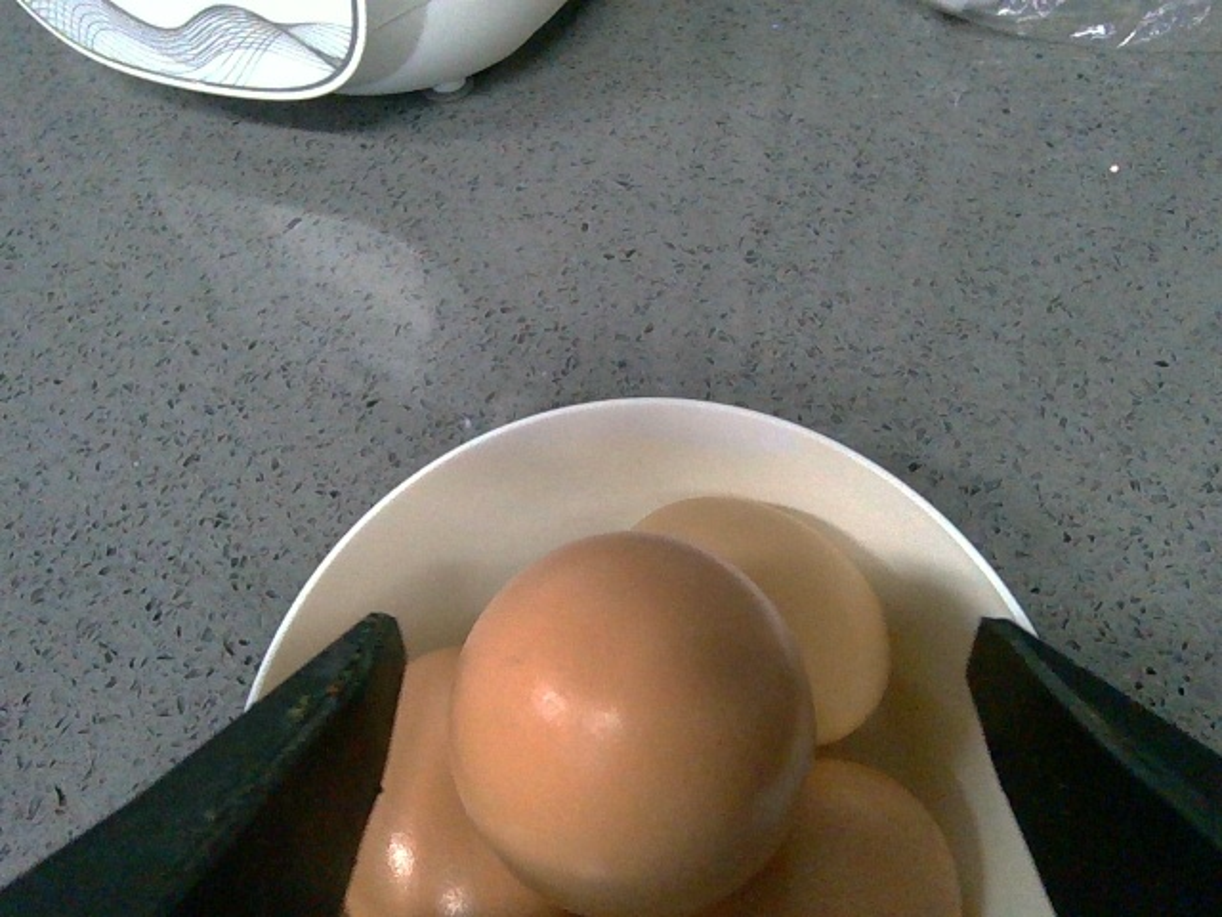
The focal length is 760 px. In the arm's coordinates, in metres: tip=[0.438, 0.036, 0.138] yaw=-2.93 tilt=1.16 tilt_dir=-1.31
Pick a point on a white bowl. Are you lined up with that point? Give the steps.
White bowl: pixel (571, 449)
Spot straight below the gripper: (672, 638)
Offset right in the image ≈ -0.017 m
Offset up in the image ≈ 0.043 m
Image right, in the arm's axes = (cos(yaw), sin(yaw)) = (cos(-2.93), sin(-2.93)) = (-0.978, -0.210)
Image up, in the arm's axes = (-sin(yaw), cos(yaw)) = (0.210, -0.978)
Move = offset right * image right + offset up * image up = -0.017 * (-0.978, -0.210) + 0.043 * (0.210, -0.978) = (0.026, -0.038) m
Target = tip + move = (0.438, 0.036) + (0.026, -0.038) = (0.464, -0.002) m
Distance to move = sqrt(0.026^2 + (-0.038)^2) = 0.046 m
Lined up (within 0.02 m)? 0.046 >= 0.02, so no
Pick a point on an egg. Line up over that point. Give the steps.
Egg: pixel (629, 719)
Spot straight below the gripper: (672, 638)
Offset right in the image ≈ -0.005 m
Offset up in the image ≈ -0.017 m
Image right, in the arm's axes = (cos(yaw), sin(yaw)) = (cos(-2.93), sin(-2.93)) = (-0.978, -0.210)
Image up, in the arm's axes = (-sin(yaw), cos(yaw)) = (0.210, -0.978)
Move = offset right * image right + offset up * image up = -0.005 * (-0.978, -0.210) + (-0.017) * (0.210, -0.978) = (0.001, 0.018) m
Target = tip + move = (0.438, 0.036) + (0.001, 0.018) = (0.439, 0.054) m
Distance to move = sqrt(0.001^2 + 0.018^2) = 0.018 m
Already lined up (within 0.02 m)? 0.018 < 0.02, so yes
